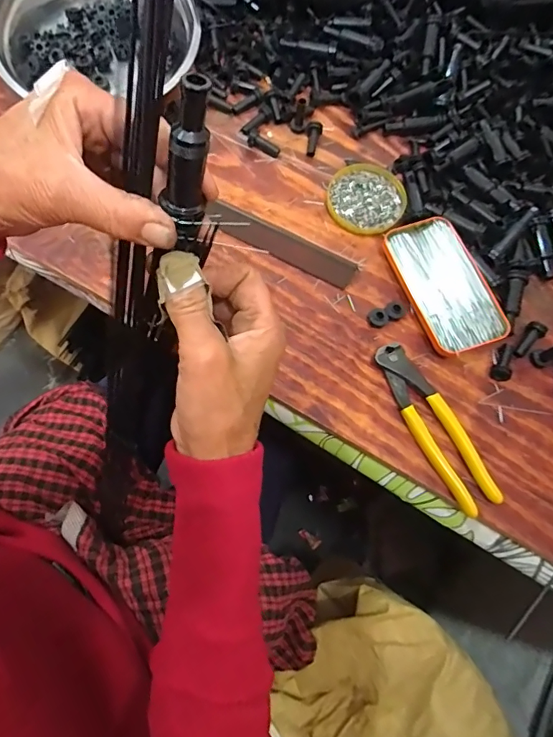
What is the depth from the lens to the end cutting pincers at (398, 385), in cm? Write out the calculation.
Edge pixels: (389, 343), (491, 502)
True size across the line of sight ≈ 17.5 cm
Apparent size = √((491 − 389)² + (502 − 343)²) = 189 px
Focal length ≈ 460 px
Distance = focal length × true size ÷ apparent size = 460 × 17.5 ÷ 189 = 42.6 cm
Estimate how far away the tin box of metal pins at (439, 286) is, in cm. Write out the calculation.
Edge pixels: (413, 223), (477, 348)
True size across the line of sight ≈ 14.2 cm
Apparent size = √((477 − 413)² + (348 − 223)²) = 140 px
Distance = focal length × true size ÷ apparent size = 460 × 14.2 ÷ 140 = 46.7 cm
